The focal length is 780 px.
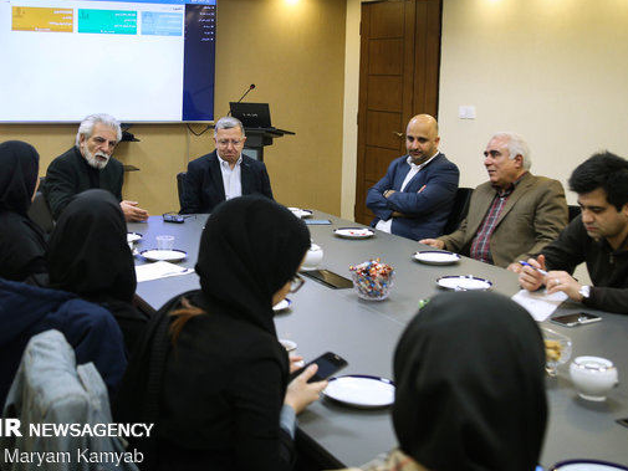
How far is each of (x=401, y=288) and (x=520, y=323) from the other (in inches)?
79.2

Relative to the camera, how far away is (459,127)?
6980mm

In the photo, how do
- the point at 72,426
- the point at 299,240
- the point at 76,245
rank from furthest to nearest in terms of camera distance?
1. the point at 76,245
2. the point at 299,240
3. the point at 72,426

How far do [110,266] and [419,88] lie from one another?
5483 millimetres

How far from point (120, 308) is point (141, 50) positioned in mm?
5350

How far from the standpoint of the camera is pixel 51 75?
7022 millimetres

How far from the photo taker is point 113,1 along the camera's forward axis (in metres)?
7.12

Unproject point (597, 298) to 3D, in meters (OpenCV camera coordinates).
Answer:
(0.98, 0.22, 2.74)

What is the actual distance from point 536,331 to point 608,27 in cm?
511

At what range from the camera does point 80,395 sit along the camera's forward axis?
1557 mm

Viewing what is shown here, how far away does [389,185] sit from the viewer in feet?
17.1

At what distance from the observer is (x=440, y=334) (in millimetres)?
1065

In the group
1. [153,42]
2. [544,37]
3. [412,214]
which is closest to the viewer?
[412,214]

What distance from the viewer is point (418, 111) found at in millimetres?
7382

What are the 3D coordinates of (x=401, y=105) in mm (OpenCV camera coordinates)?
(839, -1259, 7572)

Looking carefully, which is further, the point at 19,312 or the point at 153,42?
the point at 153,42

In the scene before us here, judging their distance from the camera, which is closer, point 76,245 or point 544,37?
point 76,245

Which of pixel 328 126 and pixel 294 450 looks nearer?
pixel 294 450

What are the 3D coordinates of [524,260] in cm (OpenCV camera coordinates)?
(101, 12, 378)

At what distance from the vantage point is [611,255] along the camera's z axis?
291cm

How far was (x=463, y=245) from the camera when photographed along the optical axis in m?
4.39

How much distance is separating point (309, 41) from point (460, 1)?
72.3 inches

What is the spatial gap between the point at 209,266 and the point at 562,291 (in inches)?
61.6
